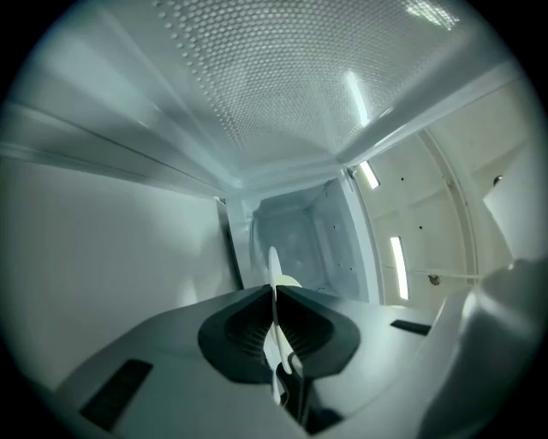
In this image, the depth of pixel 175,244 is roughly 10 centimetres.
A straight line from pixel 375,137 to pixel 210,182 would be 17 centimetres long.
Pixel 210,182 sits 12 centimetres from the camera.
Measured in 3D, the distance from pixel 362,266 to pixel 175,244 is 27 centimetres.
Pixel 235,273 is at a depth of 22 centimetres.
